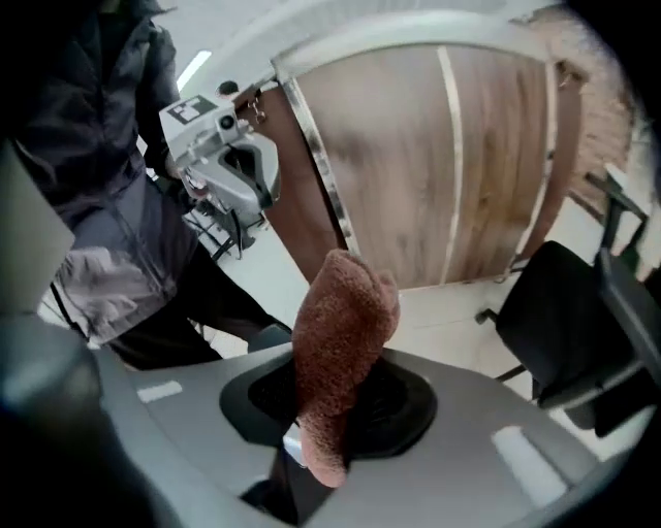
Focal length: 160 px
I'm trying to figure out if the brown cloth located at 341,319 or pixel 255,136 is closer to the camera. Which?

The brown cloth located at 341,319.

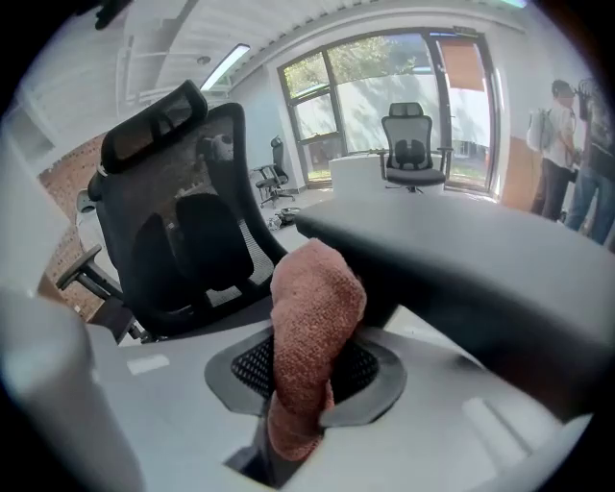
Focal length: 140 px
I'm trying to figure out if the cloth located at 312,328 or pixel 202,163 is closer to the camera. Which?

The cloth located at 312,328.

